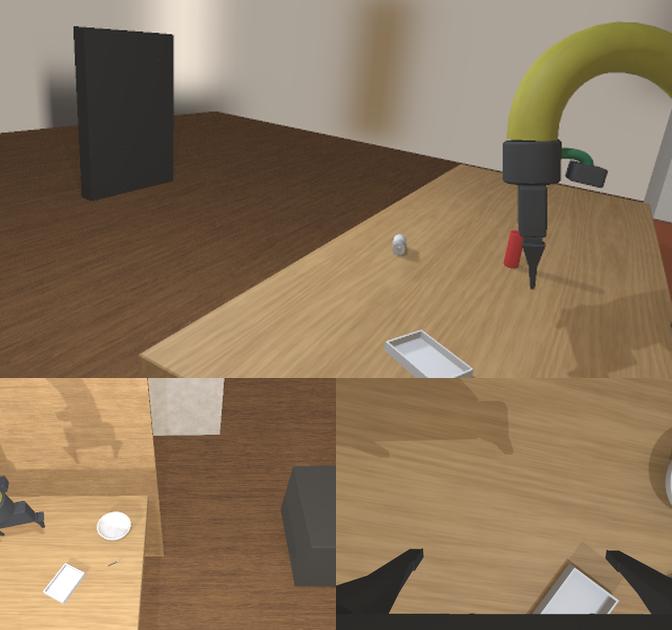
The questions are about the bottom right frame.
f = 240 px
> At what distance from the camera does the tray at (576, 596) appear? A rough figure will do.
11 in
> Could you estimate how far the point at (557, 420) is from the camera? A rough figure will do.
10 in
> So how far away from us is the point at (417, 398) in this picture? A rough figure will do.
9 in
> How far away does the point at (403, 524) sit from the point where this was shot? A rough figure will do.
10 in
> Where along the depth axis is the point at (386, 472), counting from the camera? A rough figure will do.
9 in
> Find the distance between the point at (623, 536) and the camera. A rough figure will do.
11 in
